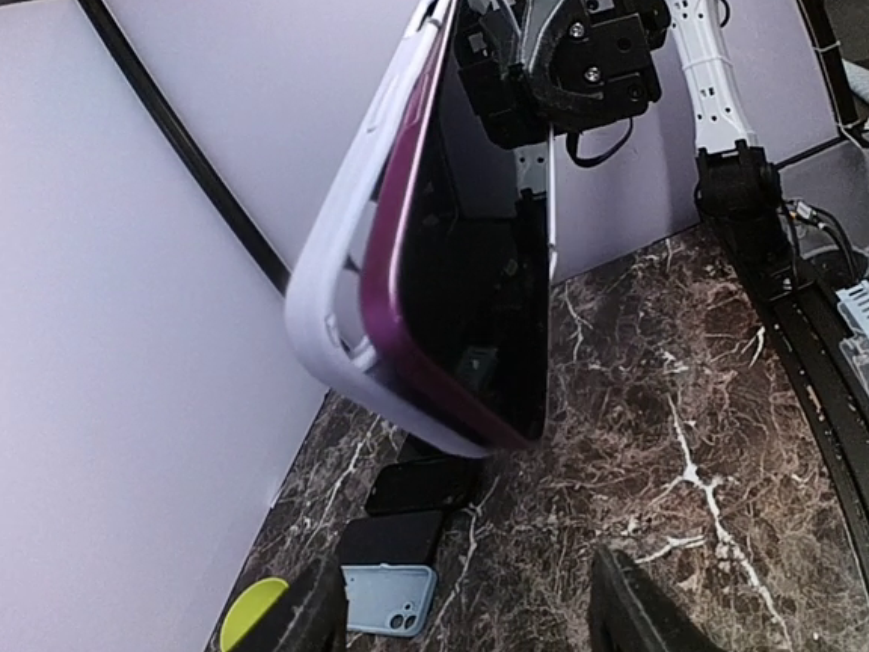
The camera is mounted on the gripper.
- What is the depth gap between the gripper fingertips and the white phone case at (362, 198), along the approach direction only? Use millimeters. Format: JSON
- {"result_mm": 23}
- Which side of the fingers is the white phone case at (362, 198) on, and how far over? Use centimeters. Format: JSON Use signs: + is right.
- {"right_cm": -1.8}
